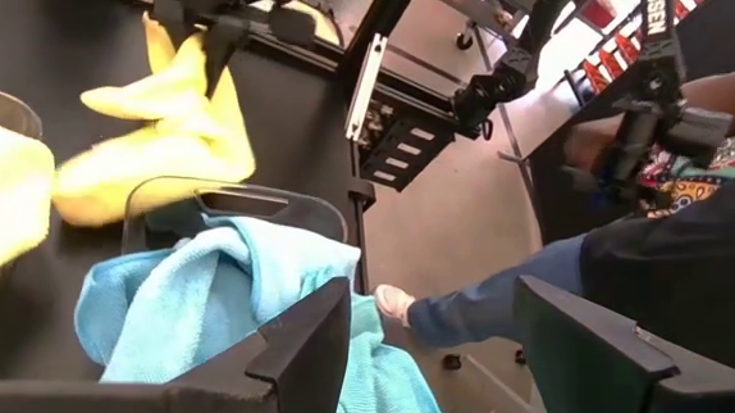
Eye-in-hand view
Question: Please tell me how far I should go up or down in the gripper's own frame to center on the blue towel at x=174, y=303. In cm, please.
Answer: Shift 6.5 centimeters down.

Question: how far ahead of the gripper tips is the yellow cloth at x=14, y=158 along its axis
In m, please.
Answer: 0.145 meters.

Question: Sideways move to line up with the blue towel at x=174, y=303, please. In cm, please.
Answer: It comes to 13.4 centimeters to the left.

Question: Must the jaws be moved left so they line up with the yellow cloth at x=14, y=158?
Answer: yes

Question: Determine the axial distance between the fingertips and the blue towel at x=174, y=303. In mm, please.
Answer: Something like 109 millimeters.

